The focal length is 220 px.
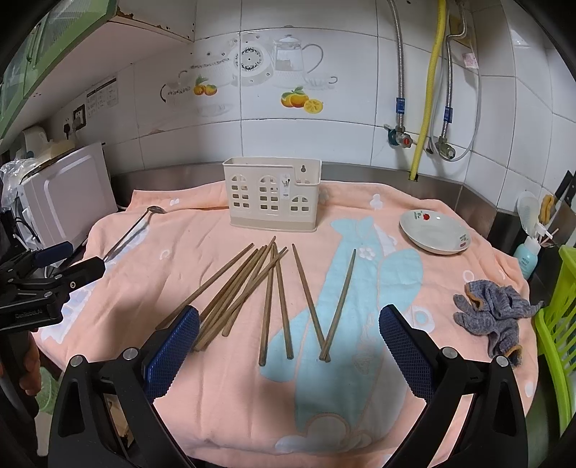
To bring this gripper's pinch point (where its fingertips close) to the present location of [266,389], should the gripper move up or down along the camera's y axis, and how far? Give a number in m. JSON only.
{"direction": "down", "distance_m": 0.121}

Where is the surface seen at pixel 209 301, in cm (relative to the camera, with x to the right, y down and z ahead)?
(-11.7, 8.4, 31.0)

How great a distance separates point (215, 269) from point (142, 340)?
17.6 centimetres

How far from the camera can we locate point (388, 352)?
23.5cm

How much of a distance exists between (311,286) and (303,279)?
18 mm

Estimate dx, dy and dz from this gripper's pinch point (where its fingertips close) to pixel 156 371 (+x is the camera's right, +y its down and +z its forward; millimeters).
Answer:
(-48, 9, -70)

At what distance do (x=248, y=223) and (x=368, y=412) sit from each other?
16.25 inches

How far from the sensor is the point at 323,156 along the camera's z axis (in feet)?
1.708

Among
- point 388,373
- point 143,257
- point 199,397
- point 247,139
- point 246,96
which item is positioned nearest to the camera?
point 199,397

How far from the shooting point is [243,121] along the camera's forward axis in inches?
18.92

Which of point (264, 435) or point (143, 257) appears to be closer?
point (264, 435)

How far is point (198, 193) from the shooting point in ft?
1.786

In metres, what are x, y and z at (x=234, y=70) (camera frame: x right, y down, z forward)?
(-0.128, -0.421, 0.401)

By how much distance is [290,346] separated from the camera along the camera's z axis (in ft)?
0.817

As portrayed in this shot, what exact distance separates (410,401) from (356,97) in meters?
0.586

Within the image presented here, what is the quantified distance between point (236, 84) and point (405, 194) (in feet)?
1.665

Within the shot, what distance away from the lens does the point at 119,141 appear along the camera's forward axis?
49.9 cm

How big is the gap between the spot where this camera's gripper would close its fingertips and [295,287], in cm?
21.0

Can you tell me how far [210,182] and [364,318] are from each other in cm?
49.1

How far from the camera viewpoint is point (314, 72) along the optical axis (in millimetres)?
398

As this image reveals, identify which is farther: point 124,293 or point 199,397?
point 124,293

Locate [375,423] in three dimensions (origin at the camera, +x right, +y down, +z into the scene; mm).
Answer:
(92, 187, 162)

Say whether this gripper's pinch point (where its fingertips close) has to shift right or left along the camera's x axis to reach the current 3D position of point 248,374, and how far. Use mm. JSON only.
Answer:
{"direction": "left", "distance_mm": 45}

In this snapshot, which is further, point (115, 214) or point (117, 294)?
point (115, 214)

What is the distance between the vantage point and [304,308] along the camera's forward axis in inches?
11.92

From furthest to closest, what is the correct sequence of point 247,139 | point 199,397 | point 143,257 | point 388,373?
point 247,139 > point 143,257 > point 388,373 > point 199,397

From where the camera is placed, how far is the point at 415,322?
0.886ft
